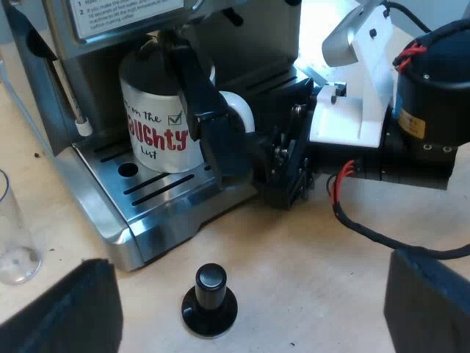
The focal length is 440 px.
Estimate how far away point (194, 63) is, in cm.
30.8
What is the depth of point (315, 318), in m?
0.405
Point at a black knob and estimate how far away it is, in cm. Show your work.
Position in the image: (209, 308)
Endpoints: (189, 290), (237, 314)
Size in the image = √((237 - 189)² + (314 - 290)²) = 54 px
Real size ≈ 4.7 cm
Distance = focal length · real size / size in the image = 440 · 4.7 / 54 = 38.3 cm
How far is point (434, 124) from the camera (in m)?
0.311
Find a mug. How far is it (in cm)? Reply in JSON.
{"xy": [164, 146], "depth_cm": 39.6}
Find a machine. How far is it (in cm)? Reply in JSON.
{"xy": [66, 47], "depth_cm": 25.1}
